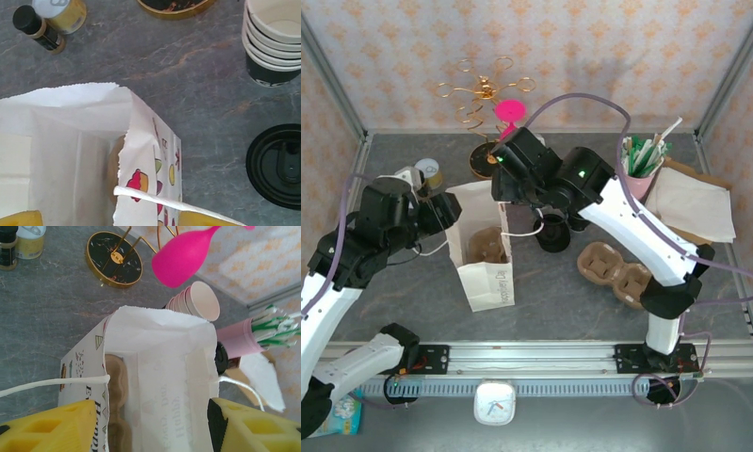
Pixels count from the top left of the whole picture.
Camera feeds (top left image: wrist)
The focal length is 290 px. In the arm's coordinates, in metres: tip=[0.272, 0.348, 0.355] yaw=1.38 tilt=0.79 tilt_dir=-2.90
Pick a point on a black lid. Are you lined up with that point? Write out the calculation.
Black lid: pixel (293, 165)
Going straight down, the gripper lands at: (204, 197)
Error right in the picture ≈ 0.102 m
Error up in the picture ≈ 0.035 m
Picture right, in the arm's axes = (cos(yaw), sin(yaw)) = (cos(1.38), sin(1.38)) = (0.190, 0.982)
Picture up, in the arm's axes = (-sin(yaw), cos(yaw)) = (-0.982, 0.190)
Move = error right × picture right + error up × picture up = 0.102 × (0.190, 0.982) + 0.035 × (-0.982, 0.190) = (-0.015, 0.107) m
Target = tip + move = (0.272, 0.348) + (-0.015, 0.107) = (0.257, 0.455) m
Distance to move = √((-0.015)² + 0.107²) = 0.108 m
Lined up (within 0.02 m)? 0.108 ≥ 0.02, so no
